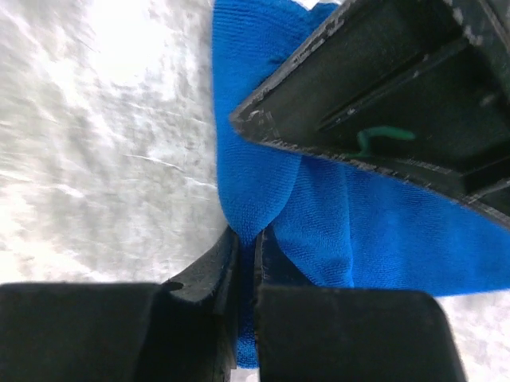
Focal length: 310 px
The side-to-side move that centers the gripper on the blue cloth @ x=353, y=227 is 5.7 centimeters to the right.
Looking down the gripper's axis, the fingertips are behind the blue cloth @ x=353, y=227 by 1.5 centimeters.
